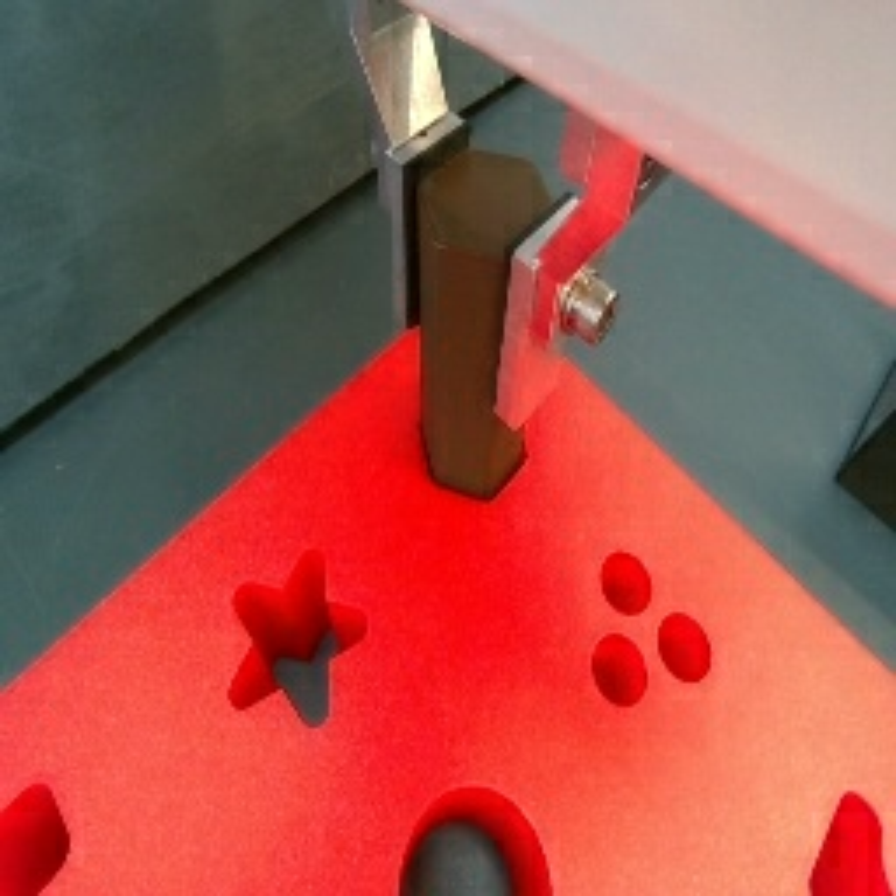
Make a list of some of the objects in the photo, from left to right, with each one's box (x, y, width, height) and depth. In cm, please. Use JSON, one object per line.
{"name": "red board with holes", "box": [0, 336, 896, 560], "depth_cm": 14.7}
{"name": "black block", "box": [836, 364, 60, 164], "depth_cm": 22.3}

